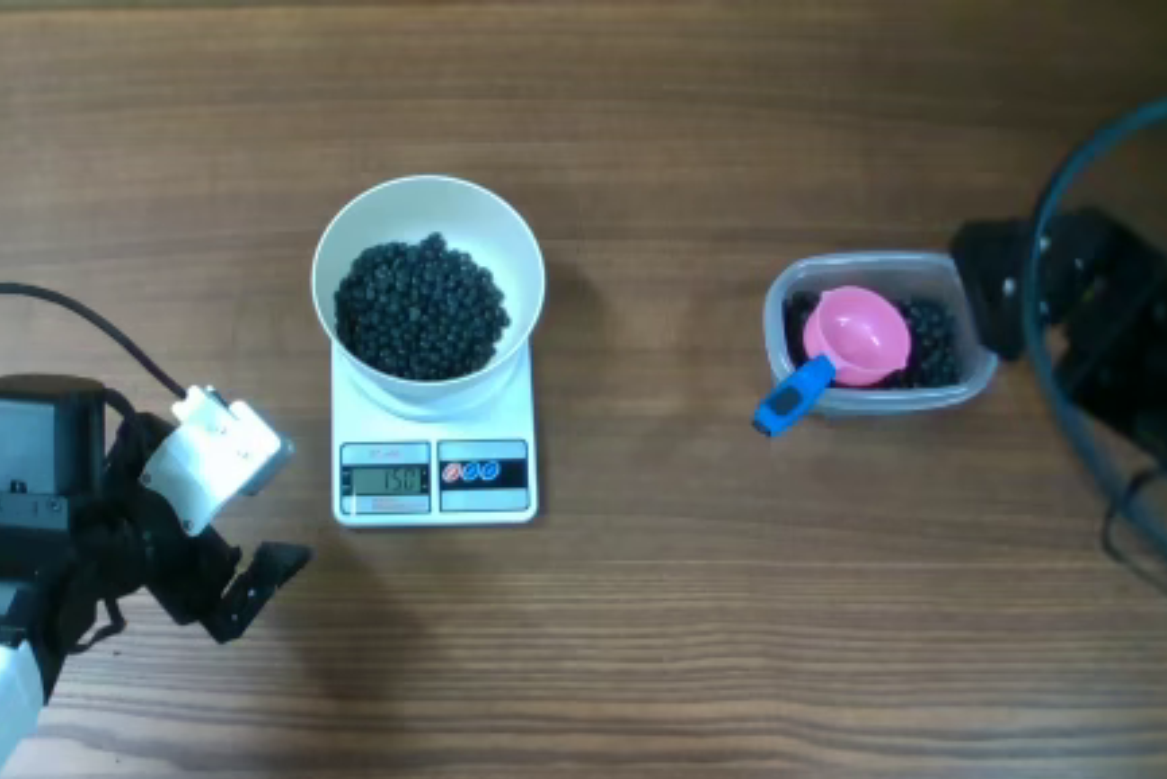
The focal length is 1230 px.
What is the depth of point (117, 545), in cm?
66.7
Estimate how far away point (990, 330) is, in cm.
50.4
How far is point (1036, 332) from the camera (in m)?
0.505
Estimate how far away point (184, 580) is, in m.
0.722
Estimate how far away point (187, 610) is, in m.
0.725
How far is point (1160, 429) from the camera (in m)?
0.486
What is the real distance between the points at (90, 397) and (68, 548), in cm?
7.8
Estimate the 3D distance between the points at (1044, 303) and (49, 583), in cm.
44.2
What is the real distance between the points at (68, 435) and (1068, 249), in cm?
45.9
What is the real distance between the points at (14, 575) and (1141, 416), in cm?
48.6
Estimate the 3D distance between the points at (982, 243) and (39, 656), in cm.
46.2
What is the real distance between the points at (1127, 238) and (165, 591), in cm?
51.9
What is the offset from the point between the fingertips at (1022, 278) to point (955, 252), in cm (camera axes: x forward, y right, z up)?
-2.8, -4.4, 0.7
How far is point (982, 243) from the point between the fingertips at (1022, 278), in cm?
5.3
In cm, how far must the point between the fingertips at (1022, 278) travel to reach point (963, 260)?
5.6
